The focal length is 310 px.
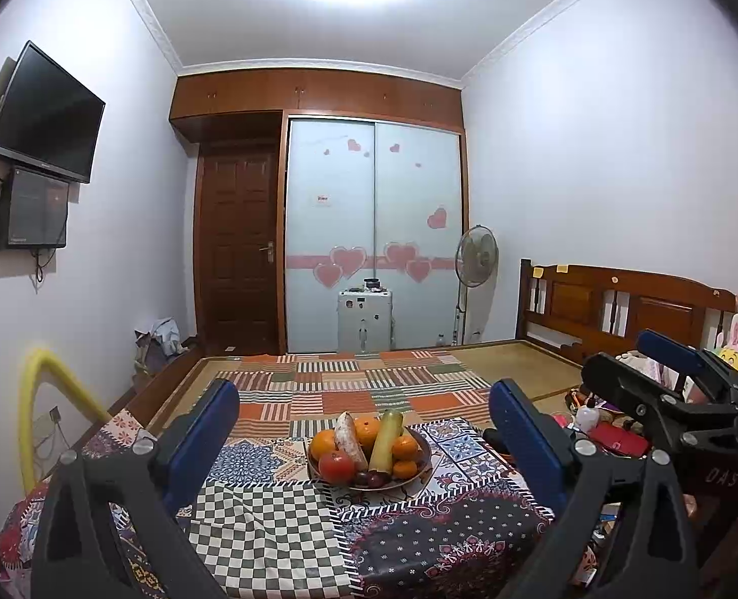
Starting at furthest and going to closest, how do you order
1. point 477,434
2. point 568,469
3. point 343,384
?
point 343,384, point 477,434, point 568,469

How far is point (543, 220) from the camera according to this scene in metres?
1.598

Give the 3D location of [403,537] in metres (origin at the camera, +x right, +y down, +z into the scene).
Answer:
(0.041, 0.284, 0.288)

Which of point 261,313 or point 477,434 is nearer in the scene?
point 477,434

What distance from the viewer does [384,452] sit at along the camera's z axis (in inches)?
15.98

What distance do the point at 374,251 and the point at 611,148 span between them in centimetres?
181.2

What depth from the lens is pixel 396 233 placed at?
2402 millimetres

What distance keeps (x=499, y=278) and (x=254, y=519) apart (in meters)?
2.164

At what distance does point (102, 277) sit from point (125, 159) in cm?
76.5

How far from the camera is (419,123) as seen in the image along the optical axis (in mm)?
2290

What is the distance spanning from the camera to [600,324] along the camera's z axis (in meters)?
1.207

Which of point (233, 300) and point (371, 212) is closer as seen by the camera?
point (371, 212)

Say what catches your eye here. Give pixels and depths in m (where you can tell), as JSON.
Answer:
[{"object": "wall-mounted television", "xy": [44, 112]}, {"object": "red tomato", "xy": [337, 467], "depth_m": 0.362}, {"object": "long green-yellow fruit", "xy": [386, 440], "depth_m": 0.421}, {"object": "wooden headboard", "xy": [622, 307], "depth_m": 1.082}, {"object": "shallow bowl", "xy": [423, 466], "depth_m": 0.409}, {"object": "standing fan", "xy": [476, 256], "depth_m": 1.990}]

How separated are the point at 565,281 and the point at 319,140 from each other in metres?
2.008

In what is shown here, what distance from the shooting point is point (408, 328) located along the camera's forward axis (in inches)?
98.63

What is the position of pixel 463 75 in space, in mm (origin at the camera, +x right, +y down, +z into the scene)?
(859, -2001, 2161)

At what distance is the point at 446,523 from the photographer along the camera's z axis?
30.7 cm

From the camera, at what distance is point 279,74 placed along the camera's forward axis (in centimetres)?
198.7
